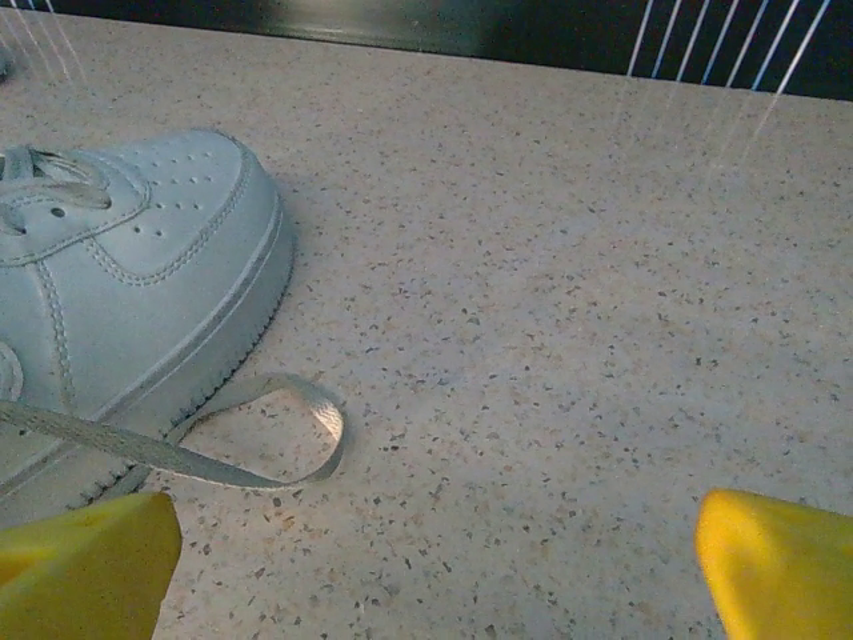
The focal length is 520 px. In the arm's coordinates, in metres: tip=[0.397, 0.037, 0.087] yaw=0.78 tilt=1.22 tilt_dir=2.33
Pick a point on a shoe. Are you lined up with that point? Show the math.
Shoe: at (147, 252)
Spot straight below the gripper: (424, 631)
Offset right in the picture: about -0.097 m
Offset up in the picture: about 0.102 m
Picture right, in the arm's axes = (cos(yaw), sin(yaw)) = (cos(0.78), sin(0.78)) = (0.711, 0.703)
Picture up, in the arm's axes = (-sin(yaw), cos(yaw)) = (-0.703, 0.711)
Move = offset right * picture right + offset up * picture up = -0.097 * (0.711, 0.703) + 0.102 * (-0.703, 0.711) = (-0.141, 0.004) m
New position = tip + move = (0.397, 0.037) + (-0.141, 0.004) = (0.256, 0.041) m
Distance to move = sqrt((-0.141)^2 + 0.004^2) = 0.141 m
Lined up (within 0.02 m)? 0.141 >= 0.02, so no
